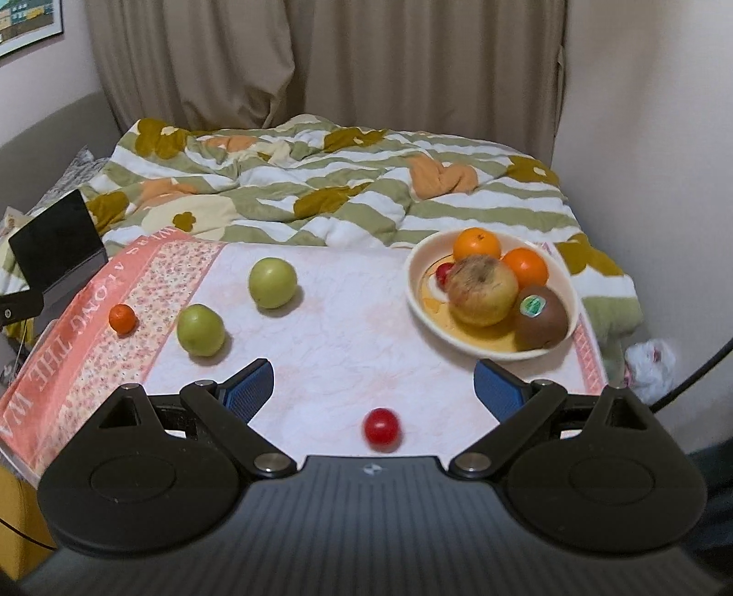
- If this image loads line by line from the bottom up, which of the red tomato located at x=380, y=429 or the small tangerine located at x=123, y=318 appears on screen first?
- the red tomato
- Moving the kiwi the greatest distance sideways to touch a side border, which border, left or right, would it touch?
- left
- To hold on to the small tangerine located at x=123, y=318 with a single half-width crop, which side should I cut away, right or left?
- right
- In the picture, if the kiwi slid a little to the left, would the sideways gap between the kiwi and the red tomato located at x=380, y=429 widen?
- no
- Is the blemished apple's pixel x-coordinate less than half the image width?
- no
- If the small tangerine located at x=123, y=318 is towed to the left on screen, is it being pulled toward the blemished apple?
- no
